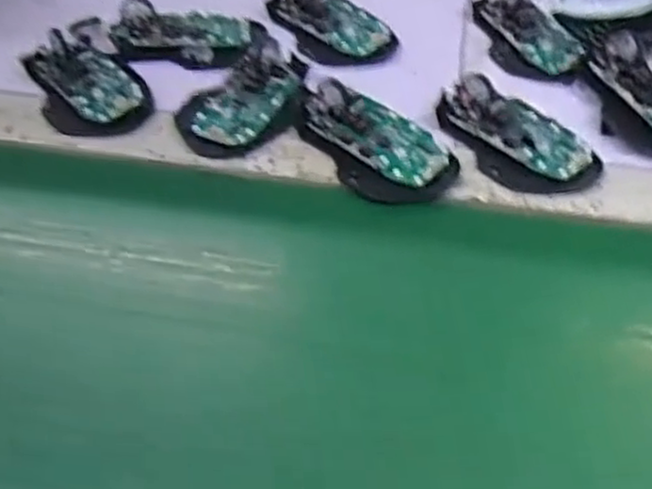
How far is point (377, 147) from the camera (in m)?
0.473
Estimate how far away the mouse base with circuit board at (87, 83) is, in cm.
52.9
